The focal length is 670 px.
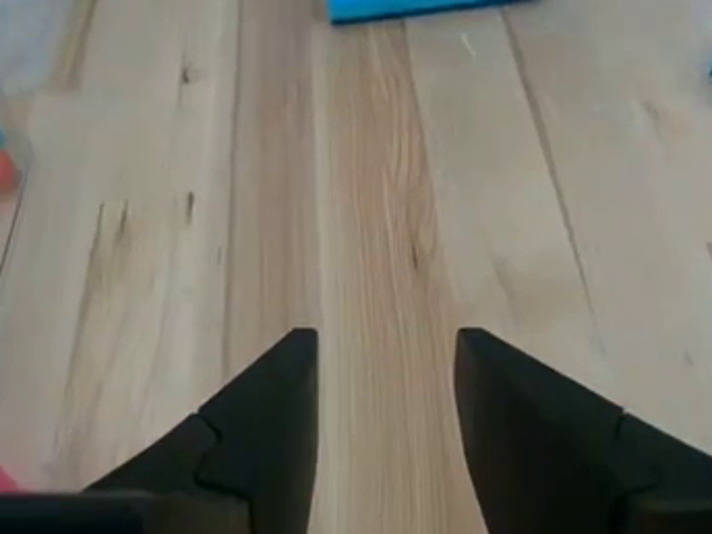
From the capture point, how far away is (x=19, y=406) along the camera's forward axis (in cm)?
21.3

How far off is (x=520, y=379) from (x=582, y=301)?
13.9cm

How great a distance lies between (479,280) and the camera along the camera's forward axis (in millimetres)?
223

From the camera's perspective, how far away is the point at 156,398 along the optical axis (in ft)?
0.690

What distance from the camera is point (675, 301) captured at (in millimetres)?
212

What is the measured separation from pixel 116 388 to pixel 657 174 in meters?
0.198

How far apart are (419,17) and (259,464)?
0.894ft

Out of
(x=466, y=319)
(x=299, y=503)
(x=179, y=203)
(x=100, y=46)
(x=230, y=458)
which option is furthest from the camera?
(x=100, y=46)

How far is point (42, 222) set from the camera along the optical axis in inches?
10.01

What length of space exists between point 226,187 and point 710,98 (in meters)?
0.187

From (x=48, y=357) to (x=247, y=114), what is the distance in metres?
0.123

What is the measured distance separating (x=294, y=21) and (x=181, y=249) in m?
0.131

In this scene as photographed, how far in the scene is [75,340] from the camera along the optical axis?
0.736 ft

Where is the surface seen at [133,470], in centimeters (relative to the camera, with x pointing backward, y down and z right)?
(-6.3, 1.9, -2.1)

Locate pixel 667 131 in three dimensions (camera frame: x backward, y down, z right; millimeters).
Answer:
(-249, -50, 115)

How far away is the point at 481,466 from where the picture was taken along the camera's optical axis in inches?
3.71

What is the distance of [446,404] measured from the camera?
0.201 m

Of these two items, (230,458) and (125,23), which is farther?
(125,23)

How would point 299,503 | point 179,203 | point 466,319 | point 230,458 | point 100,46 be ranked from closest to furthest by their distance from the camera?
point 230,458 < point 299,503 < point 466,319 < point 179,203 < point 100,46

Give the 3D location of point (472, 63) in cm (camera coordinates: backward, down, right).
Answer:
(-28.0, -8.5, 4.9)

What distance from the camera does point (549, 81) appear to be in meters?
0.270

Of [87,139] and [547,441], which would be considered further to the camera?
[87,139]

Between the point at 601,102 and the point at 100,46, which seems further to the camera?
the point at 100,46
